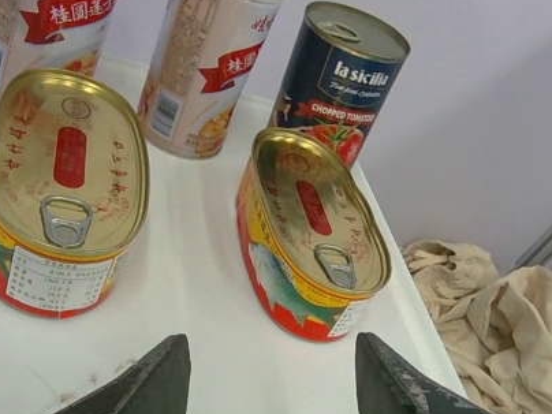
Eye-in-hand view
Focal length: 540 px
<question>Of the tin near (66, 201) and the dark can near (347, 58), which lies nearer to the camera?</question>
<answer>the tin</answer>
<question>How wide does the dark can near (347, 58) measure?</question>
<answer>around 6.7 cm</answer>
